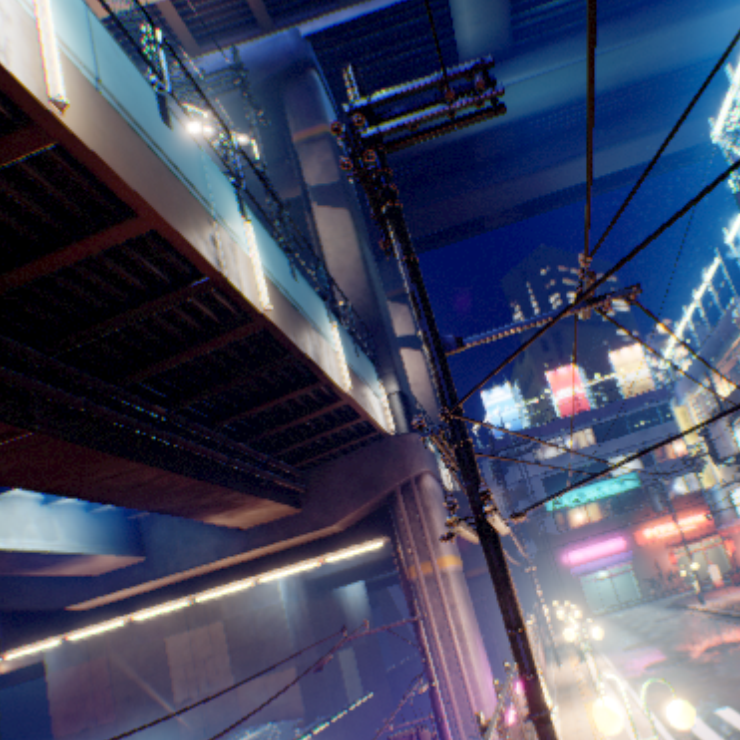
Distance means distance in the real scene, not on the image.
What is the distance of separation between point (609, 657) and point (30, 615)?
21.9 metres

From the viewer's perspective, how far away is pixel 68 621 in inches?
918

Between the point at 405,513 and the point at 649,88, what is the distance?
88.0 ft

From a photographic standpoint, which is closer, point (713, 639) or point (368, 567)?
point (713, 639)

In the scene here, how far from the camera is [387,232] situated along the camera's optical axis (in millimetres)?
8377

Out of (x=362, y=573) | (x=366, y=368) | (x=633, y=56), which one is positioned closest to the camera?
(x=366, y=368)

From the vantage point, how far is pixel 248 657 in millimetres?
29960

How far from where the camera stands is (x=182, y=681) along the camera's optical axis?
3044 cm

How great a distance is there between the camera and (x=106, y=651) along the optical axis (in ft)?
105

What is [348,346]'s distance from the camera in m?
18.5

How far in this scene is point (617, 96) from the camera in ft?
110

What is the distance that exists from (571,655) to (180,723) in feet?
60.6

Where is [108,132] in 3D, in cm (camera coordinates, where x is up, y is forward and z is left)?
(273, 848, 300)

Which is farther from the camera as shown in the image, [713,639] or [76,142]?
[713,639]

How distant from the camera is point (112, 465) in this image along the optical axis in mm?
12954

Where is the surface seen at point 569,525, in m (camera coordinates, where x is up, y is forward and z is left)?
(-12.80, 49.28, -16.36)

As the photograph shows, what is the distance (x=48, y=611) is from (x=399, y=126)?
22735mm

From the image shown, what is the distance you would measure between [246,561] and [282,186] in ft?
59.5

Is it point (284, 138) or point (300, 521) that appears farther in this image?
point (284, 138)

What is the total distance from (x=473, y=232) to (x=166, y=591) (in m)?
29.2

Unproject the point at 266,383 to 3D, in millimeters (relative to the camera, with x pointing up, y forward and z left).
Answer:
(-426, 15610, 2329)

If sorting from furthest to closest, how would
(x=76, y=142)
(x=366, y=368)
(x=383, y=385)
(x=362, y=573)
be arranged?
1. (x=362, y=573)
2. (x=383, y=385)
3. (x=366, y=368)
4. (x=76, y=142)

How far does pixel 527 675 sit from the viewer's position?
5.55 metres
